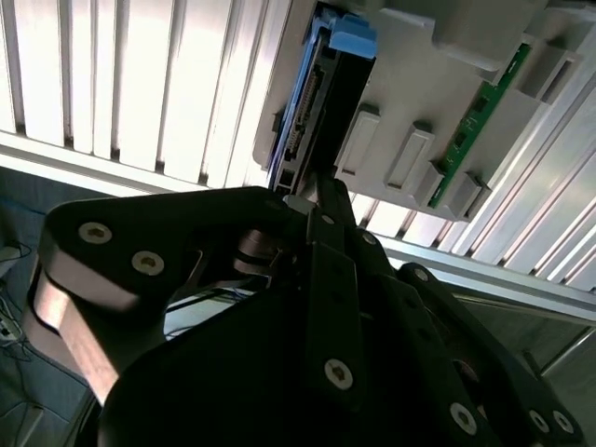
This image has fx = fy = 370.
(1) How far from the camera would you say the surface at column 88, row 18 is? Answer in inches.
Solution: roughly 10.4 in
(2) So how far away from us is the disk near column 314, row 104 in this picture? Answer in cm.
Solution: roughly 14.6 cm
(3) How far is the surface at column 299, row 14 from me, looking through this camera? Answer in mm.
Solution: roughly 257 mm
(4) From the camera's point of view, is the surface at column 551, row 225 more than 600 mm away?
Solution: no
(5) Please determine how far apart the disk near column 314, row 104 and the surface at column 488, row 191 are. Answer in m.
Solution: roughly 0.220 m
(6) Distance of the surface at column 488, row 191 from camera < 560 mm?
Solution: yes
